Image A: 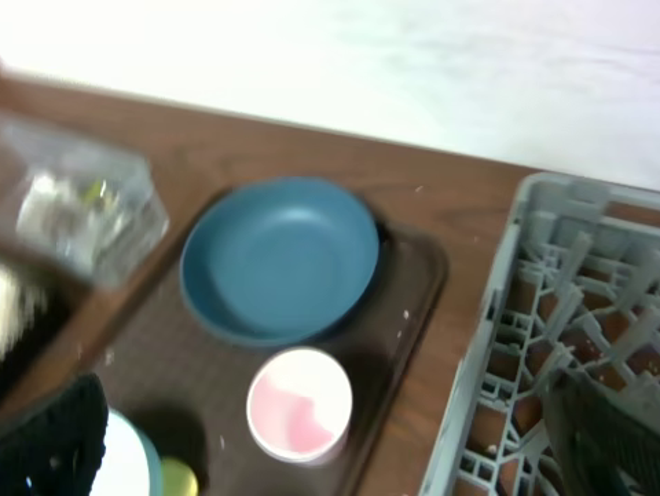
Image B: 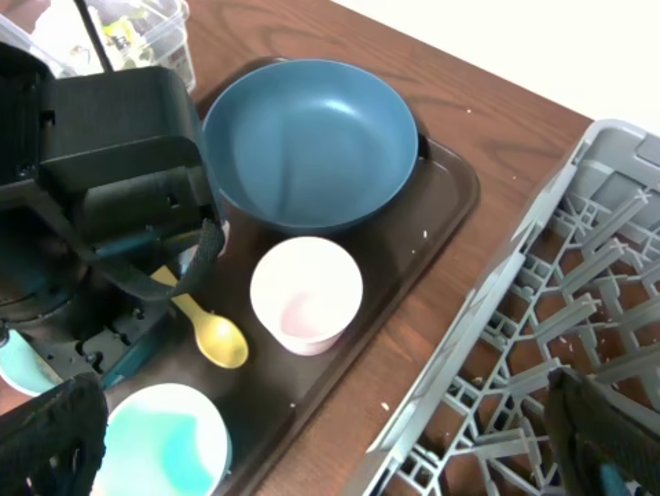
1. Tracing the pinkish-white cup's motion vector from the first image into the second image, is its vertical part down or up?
up
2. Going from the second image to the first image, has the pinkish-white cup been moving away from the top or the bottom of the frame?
the top
